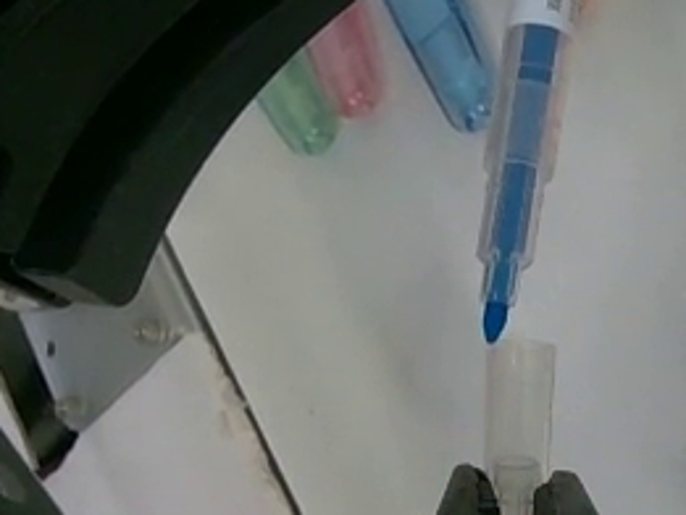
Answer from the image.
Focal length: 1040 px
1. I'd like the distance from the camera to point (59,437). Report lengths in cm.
roughly 47.9 centimetres
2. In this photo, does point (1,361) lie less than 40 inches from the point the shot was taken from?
yes
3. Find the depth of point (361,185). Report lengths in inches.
roughly 15.2 inches
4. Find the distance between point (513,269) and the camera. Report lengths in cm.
roughly 14.1 centimetres
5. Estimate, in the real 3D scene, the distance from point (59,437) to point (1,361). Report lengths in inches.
roughly 1.9 inches
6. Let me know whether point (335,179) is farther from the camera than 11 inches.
yes
